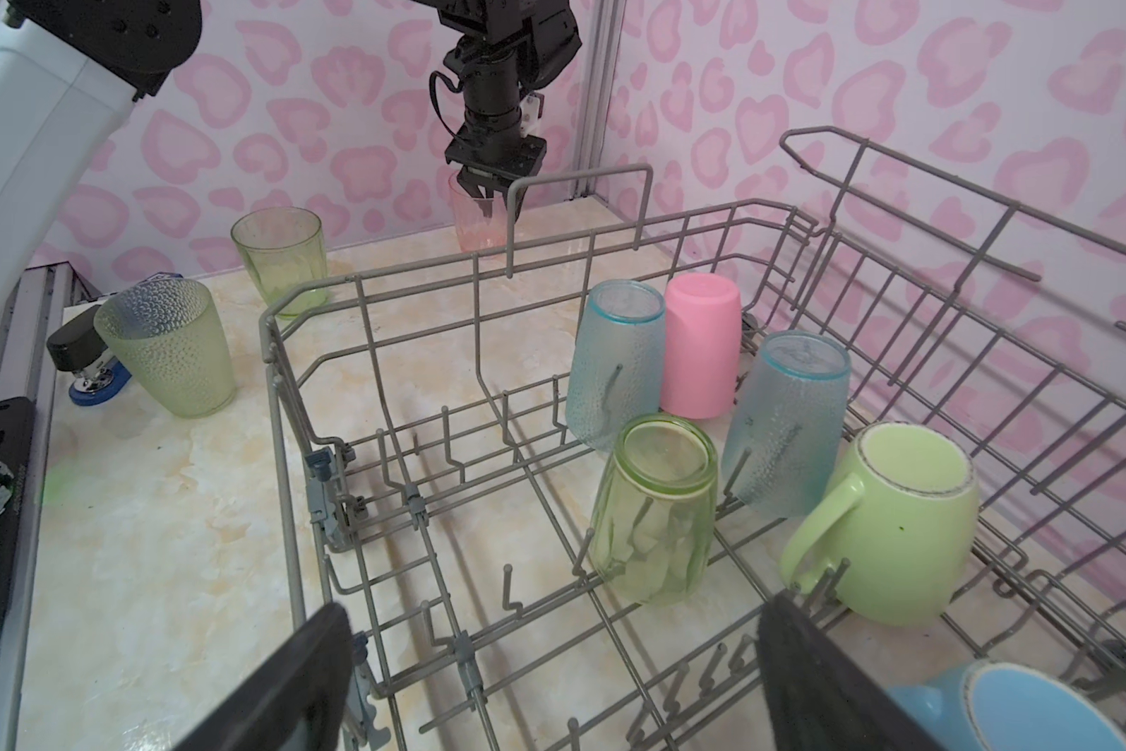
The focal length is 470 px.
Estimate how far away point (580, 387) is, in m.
0.376
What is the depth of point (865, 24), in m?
0.464
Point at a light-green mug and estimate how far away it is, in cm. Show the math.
Pixel: (896, 515)
Edge pixels: (853, 610), (926, 428)
Size in pixels = sqrt((926 - 853)^2 + (610 - 428)^2) = 196 px
Actual size ≈ 11.8 cm
Distance = focal length * actual size / size in pixels = 470 * 11.8 / 196 = 28.3 cm
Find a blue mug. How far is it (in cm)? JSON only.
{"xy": [1018, 727], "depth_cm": 18.7}
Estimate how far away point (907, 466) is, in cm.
27.4
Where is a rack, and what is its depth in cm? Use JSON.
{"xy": [477, 468], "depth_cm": 41.7}
